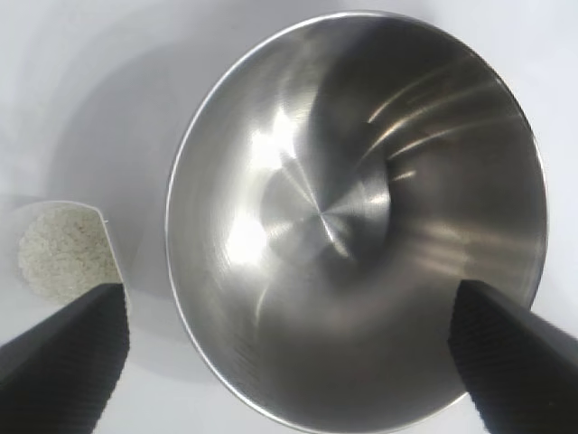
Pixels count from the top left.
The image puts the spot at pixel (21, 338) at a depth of 91 mm.
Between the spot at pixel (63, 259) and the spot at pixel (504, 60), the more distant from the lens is the spot at pixel (504, 60).
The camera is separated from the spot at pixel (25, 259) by 268 mm.
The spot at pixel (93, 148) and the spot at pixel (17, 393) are 229 mm apart.
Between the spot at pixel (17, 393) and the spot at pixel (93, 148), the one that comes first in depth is the spot at pixel (17, 393).
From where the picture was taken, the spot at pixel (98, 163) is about 284 mm away.
